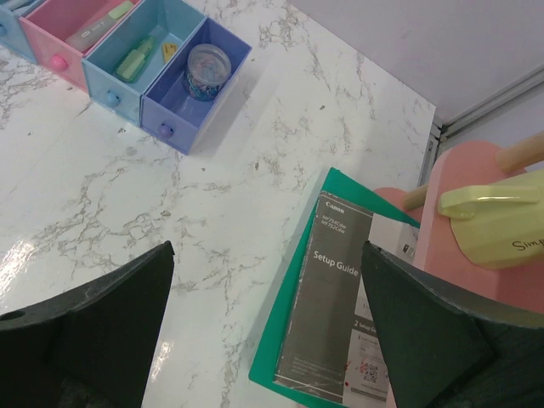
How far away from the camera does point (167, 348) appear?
15.27 inches

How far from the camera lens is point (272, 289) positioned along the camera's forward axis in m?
0.453

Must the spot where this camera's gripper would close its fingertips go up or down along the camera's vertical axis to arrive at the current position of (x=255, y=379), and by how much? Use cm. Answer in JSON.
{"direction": "down", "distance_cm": 17.3}

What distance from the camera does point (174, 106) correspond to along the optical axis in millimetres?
473

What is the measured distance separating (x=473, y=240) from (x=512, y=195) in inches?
2.44

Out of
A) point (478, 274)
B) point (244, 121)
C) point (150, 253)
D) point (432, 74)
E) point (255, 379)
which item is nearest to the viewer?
point (150, 253)

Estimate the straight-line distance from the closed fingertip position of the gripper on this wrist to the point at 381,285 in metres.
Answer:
0.051

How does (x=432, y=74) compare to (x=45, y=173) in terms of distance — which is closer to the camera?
(x=45, y=173)

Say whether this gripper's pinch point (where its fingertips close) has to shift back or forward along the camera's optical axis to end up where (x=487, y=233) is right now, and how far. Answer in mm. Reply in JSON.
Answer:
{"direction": "forward", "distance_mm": 152}

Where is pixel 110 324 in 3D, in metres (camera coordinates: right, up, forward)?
(-0.044, -0.033, 0.090)

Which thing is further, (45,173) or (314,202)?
(314,202)

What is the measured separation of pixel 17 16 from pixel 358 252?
1.620 feet

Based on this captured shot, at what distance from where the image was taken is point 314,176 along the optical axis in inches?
20.91

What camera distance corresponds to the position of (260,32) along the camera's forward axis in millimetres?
578

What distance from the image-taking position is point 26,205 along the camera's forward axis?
0.378 meters

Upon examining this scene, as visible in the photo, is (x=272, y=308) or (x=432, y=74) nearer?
(x=272, y=308)

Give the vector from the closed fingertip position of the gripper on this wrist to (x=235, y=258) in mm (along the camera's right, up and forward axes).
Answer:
(-45, -52, 299)

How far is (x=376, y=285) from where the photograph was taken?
0.128 m

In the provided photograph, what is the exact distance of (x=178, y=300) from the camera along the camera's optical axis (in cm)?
40.7

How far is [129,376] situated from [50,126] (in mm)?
415

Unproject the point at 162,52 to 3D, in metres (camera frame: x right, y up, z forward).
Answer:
(-0.159, 0.225, 0.487)

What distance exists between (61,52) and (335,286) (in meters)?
0.436

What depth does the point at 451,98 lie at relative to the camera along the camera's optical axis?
2.171ft

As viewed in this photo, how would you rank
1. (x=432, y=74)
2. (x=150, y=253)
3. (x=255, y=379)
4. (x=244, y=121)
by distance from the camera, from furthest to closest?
1. (x=432, y=74)
2. (x=244, y=121)
3. (x=255, y=379)
4. (x=150, y=253)

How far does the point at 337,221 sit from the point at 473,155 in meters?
0.184

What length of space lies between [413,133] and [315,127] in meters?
0.219

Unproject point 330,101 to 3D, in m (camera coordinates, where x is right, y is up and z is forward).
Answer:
(0.106, 0.184, 0.589)
